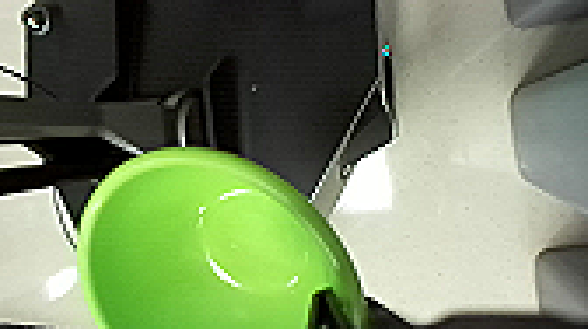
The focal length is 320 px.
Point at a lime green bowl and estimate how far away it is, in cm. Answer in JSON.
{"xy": [211, 250], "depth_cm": 17.6}
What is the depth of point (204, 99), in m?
0.424
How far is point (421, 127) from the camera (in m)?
0.677
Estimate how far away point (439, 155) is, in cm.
67.5
